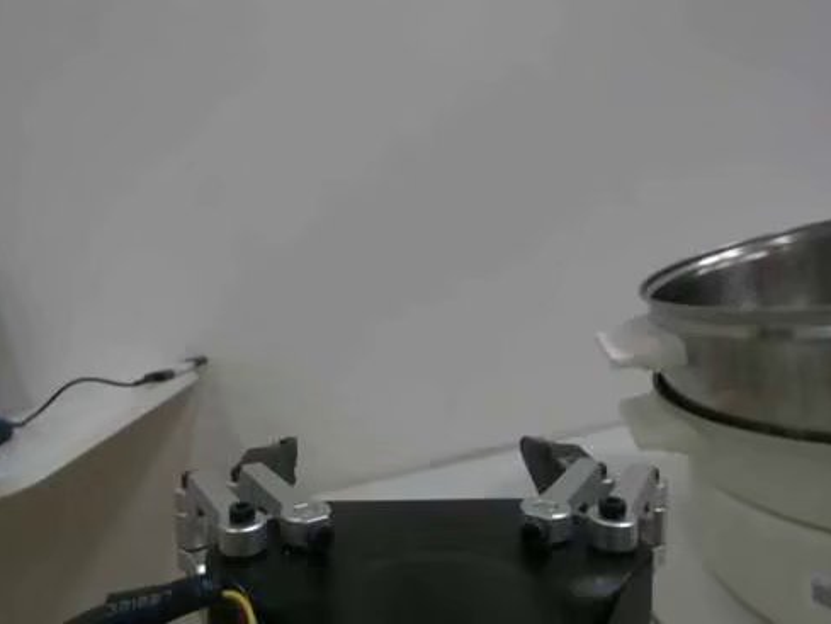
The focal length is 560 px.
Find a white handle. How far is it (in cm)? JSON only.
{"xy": [641, 347], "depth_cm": 36.6}
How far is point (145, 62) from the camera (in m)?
0.712
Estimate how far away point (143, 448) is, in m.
0.789
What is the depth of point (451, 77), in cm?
67.1
